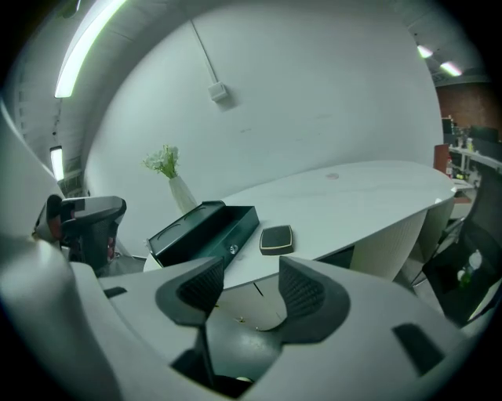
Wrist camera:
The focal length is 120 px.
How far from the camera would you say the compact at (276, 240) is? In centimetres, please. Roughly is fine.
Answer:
22 centimetres
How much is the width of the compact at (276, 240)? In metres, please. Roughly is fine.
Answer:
0.06 metres
